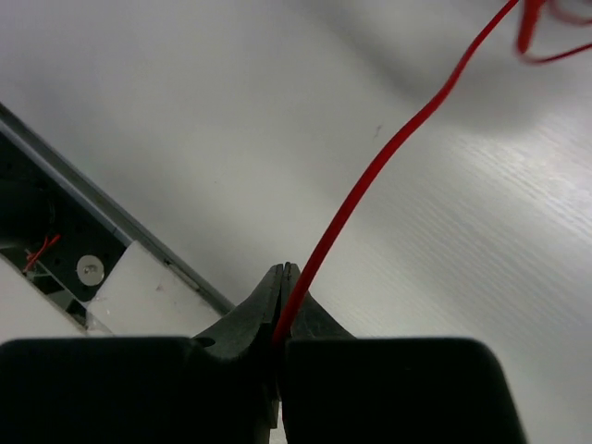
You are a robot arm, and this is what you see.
The spot at pixel column 421, row 98 and the spot at pixel column 577, row 18: distance, in cm? Tell me briefly.

roughly 11 cm

nearer the camera? the spot at pixel column 48, row 413 or the spot at pixel column 450, row 141
Tell me briefly.

Going with the spot at pixel column 48, row 413.

Can you tell if the spot at pixel column 538, row 300 is closer to the camera than the spot at pixel column 104, row 188? Write 1 for yes and 0 for no.

1

